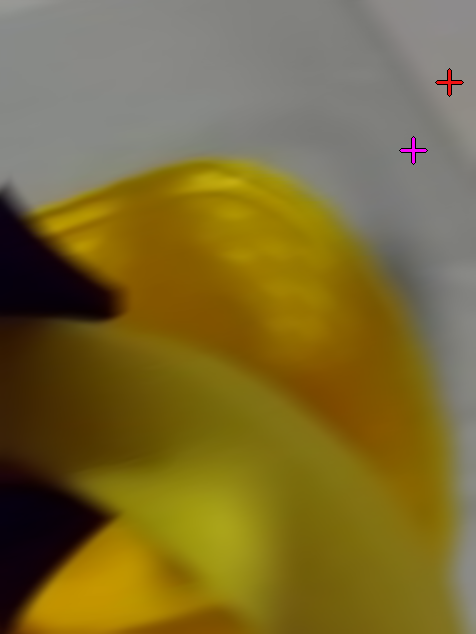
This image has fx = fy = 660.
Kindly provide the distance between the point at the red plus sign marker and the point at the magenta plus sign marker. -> It's about 0.066 metres.
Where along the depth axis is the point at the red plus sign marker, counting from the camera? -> Around 0.404 metres.
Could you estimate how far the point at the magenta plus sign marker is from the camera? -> Close to 0.386 metres.
